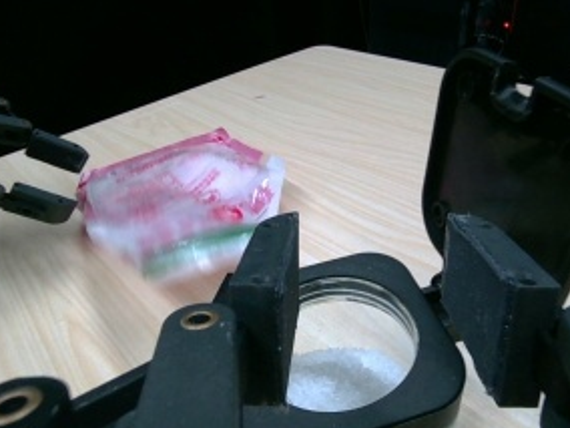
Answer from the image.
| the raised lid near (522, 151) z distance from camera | 108mm |
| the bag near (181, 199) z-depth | 332mm |
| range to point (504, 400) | 73mm |
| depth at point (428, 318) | 147mm |
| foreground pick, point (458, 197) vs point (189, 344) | Point (189, 344) |
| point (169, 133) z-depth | 506mm |
